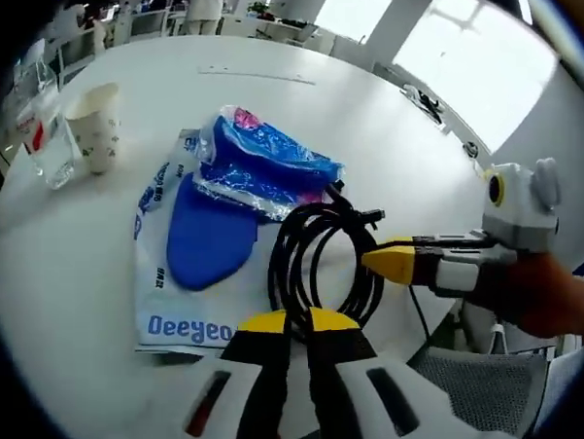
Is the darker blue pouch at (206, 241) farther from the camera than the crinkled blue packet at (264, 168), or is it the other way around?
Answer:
The crinkled blue packet
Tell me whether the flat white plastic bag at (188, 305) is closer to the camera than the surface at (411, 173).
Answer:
Yes
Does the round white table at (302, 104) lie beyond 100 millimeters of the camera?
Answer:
Yes
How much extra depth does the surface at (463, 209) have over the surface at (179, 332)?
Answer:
288 millimeters
